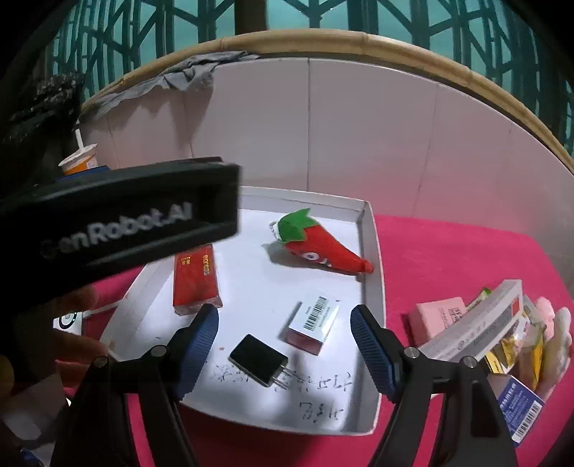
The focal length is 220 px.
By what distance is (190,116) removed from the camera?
29.0 cm

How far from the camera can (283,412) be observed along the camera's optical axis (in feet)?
0.491

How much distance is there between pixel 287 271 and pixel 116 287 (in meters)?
0.245

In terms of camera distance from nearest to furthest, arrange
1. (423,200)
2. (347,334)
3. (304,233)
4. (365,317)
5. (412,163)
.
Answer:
(365,317) → (347,334) → (304,233) → (412,163) → (423,200)

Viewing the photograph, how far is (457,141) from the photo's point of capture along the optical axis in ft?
0.819

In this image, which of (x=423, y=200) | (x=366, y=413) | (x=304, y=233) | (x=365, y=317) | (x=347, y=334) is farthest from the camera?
(x=423, y=200)

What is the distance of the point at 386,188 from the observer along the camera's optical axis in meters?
0.333

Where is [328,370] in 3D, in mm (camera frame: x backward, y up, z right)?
(-177, -111, 41)

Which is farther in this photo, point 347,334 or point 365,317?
point 347,334

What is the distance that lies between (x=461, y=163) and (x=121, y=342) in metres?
0.553

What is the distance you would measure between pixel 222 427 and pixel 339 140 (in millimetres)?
376

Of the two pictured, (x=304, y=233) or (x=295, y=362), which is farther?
(x=304, y=233)

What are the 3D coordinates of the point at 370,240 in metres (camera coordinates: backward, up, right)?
(-0.271, 0.010, 0.113)

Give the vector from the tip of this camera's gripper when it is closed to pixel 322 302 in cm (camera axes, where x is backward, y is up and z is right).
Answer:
(-6.5, -1.3, 3.4)

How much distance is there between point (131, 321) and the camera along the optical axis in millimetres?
195

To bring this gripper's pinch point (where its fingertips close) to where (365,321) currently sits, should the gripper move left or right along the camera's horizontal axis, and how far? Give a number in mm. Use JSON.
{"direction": "right", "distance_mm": 38}

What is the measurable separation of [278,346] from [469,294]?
0.266 metres

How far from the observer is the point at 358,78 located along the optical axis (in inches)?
9.04

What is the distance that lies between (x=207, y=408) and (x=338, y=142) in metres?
0.367

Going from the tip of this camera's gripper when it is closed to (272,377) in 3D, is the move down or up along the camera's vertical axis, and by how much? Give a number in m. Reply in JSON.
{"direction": "down", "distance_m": 0.071}

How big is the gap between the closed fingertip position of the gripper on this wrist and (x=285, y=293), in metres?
0.116

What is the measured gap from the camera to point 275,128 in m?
0.298

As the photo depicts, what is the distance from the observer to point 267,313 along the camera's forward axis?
226 millimetres

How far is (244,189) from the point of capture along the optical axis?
0.355m

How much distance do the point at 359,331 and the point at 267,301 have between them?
0.147m

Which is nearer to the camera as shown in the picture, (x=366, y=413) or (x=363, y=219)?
(x=366, y=413)

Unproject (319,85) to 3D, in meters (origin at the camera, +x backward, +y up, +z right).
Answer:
(-0.246, 0.228, 0.051)
